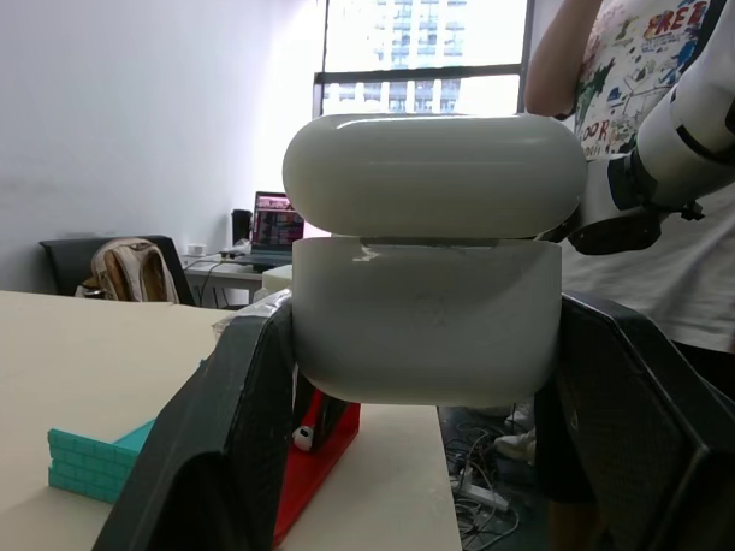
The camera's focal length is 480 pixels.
1. Under 68 centimeters from the camera, the point at (x=367, y=514)? Write 1 for yes and 0 for no.
1
2. Tell me how far into the scene the white case at pixel (x=433, y=272) sits, measured from the camera. (Unit: cm) Roughly is fine. Digits only.
9
3. farther from camera: the point at (x=600, y=21) than the point at (x=313, y=331)? Write 1 for yes and 0 for no.
1
